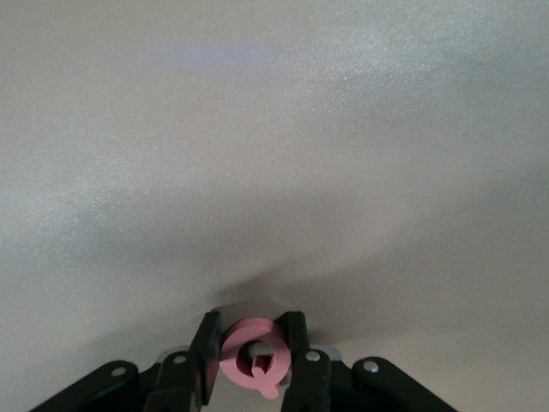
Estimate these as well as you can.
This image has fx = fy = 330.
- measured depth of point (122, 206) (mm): 151
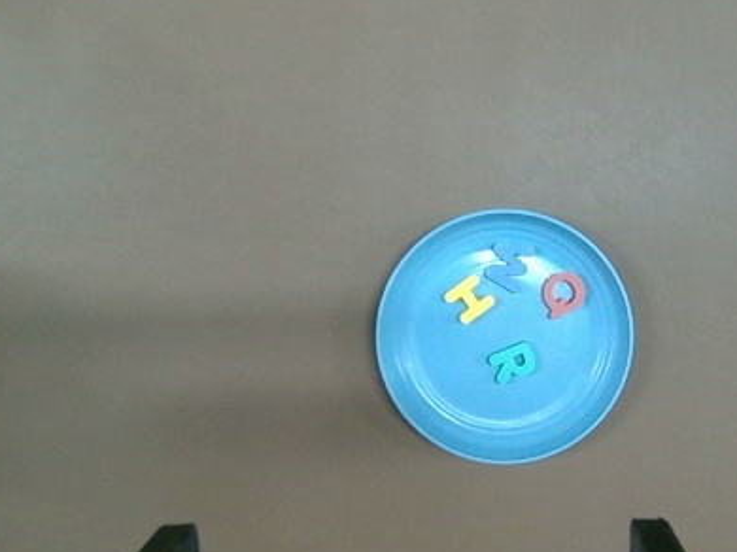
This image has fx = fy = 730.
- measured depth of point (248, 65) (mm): 592
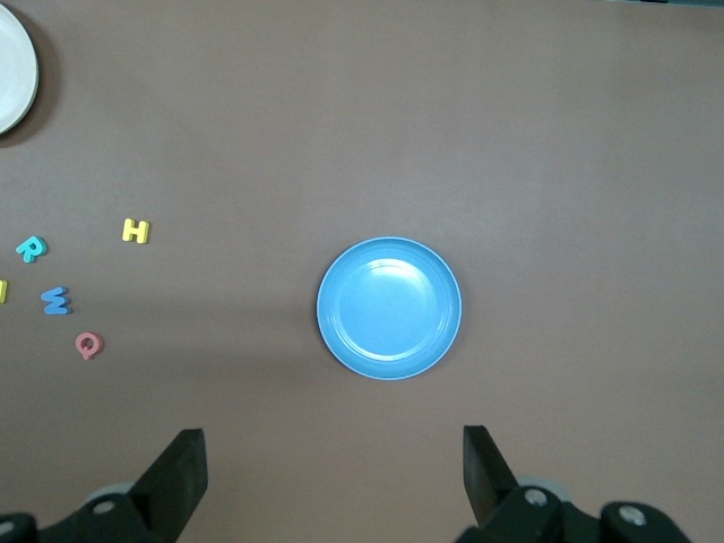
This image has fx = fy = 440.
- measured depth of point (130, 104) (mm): 607
